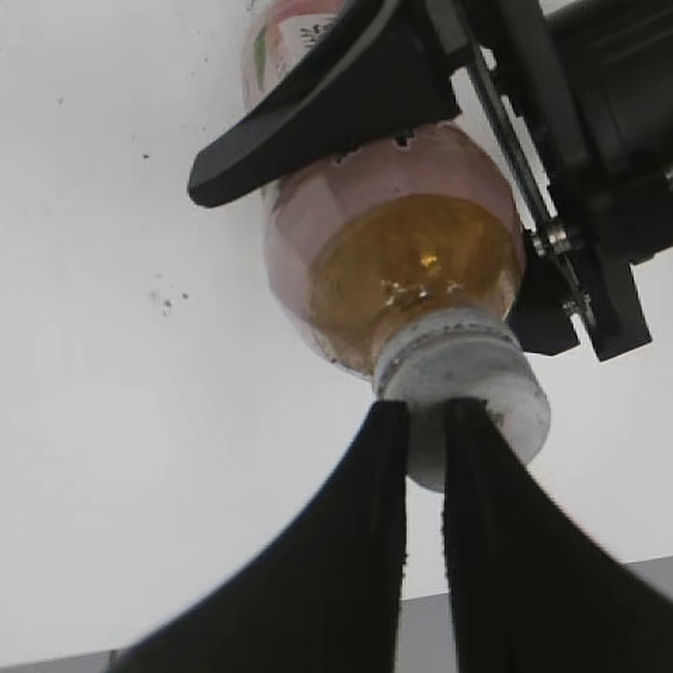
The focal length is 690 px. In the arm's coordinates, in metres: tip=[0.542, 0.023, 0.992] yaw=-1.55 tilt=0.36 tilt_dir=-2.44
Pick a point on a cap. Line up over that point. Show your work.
Cap: pixel (468, 394)
Where the gripper would land: (430, 455)
Gap right in the image ≈ 0.007 m
Gap up in the image ≈ 0.013 m
Image right, in the arm's axes = (cos(yaw), sin(yaw)) = (cos(-1.55), sin(-1.55)) = (0.021, -1.000)
Image up, in the arm's axes = (-sin(yaw), cos(yaw)) = (1.000, 0.021)
Move = gap right × image right + gap up × image up = 0.007 × (0.021, -1.000) + 0.013 × (1.000, 0.021) = (0.013, -0.007) m
Goal = tip + move = (0.542, 0.023) + (0.013, -0.007) = (0.555, 0.016) m
Distance to move = √(0.013² + (-0.007)²) = 0.015 m
Lined up before moving (within 0.02 m)? 0.015 < 0.02, so yes
